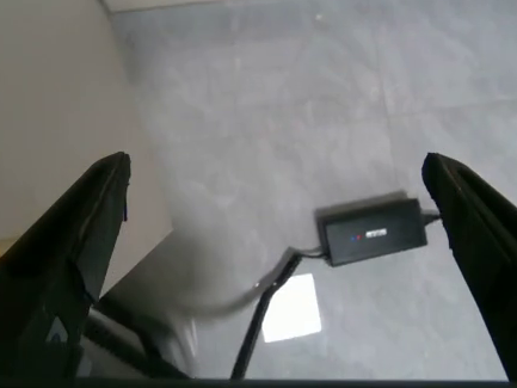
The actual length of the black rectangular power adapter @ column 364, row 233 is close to 21 cm.
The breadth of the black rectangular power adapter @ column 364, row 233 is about 10 cm.
